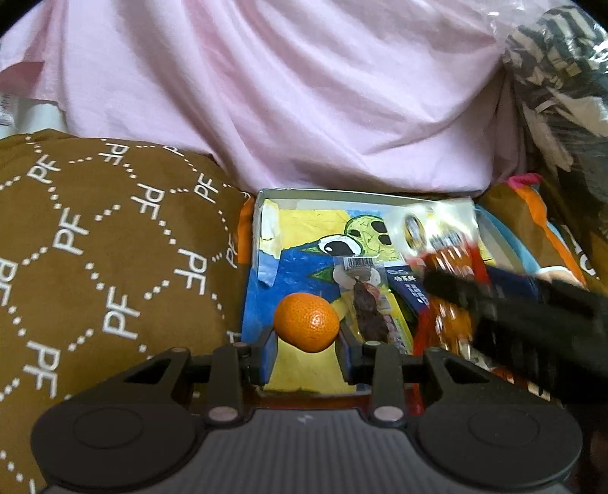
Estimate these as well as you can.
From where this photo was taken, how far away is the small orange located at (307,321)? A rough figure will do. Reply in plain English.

The small orange located at (307,321) sits 13 centimeters from the camera.

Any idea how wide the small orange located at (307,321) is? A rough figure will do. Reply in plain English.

The physical width of the small orange located at (307,321) comes out to 3 centimeters.

